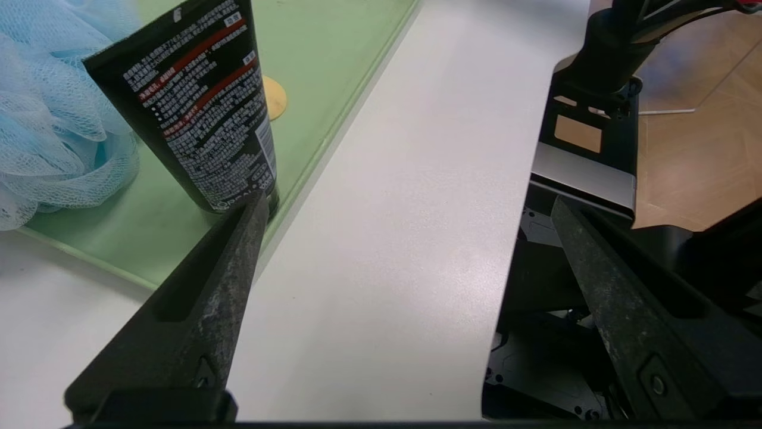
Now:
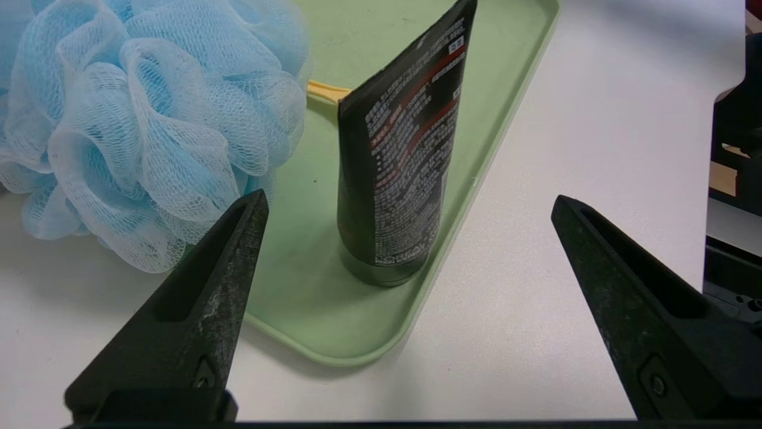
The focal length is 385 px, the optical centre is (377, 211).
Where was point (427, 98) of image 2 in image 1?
[211, 63]
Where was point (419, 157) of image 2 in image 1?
[218, 113]
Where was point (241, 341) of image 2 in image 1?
[108, 290]
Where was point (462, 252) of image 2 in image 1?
[314, 204]
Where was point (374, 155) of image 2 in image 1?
[147, 107]
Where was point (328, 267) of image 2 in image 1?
[191, 223]
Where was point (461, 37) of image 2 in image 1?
[236, 12]
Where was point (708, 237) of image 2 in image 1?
[569, 187]
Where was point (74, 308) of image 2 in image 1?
out of view
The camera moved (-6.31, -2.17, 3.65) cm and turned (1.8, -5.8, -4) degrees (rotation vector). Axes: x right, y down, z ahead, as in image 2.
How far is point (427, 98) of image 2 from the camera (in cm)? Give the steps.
In image 1: (211, 63)
Lens distortion: small
With the camera's turn undone = (211, 63) rotated by (-1.8, 5.8, 4) degrees = (267, 72)
Shift in x = 267 - 427 = -160 px
Pixels from centre = 267 - 377 = -110 px
Depth = (focal length × move right - pixels from centre × move ahead) / shift = (385 × (-6.31) - (-110) × 3.65) / (-160) = (-2429.35 - (-401.5)) / (-160) = -2027.85 / (-160) = 12.7 cm
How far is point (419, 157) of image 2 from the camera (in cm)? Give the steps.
In image 1: (218, 113)
Lens distortion: small
With the camera's turn undone = (218, 113) rotated by (-1.8, 5.8, 4) degrees = (269, 120)
Shift in x = 269 - 419 = -150 px
Pixels from centre = 269 - 377 = -108 px
Depth = (focal length × move right - pixels from centre × move ahead) / shift = (385 × (-6.31) - (-108) × 3.65) / (-150) = (-2429.35 - (-394.2)) / (-150) = -2035.15 / (-150) = 13.6 cm
